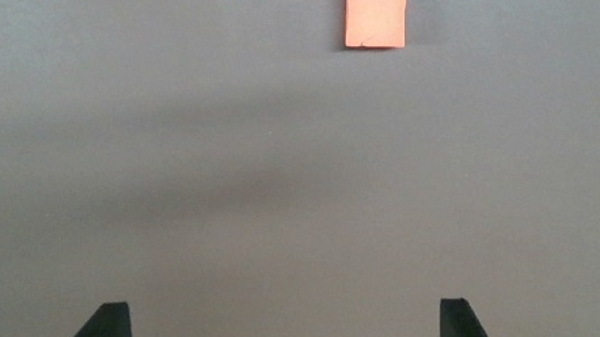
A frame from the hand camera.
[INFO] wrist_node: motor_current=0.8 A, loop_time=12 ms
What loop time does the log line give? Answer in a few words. 12 ms
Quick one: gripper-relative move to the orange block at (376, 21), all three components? 3.0 inches right / 4.5 inches up / 16.7 inches forward.
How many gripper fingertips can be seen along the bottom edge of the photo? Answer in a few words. Two fingertips
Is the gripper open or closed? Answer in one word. Open
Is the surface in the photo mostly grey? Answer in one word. Yes
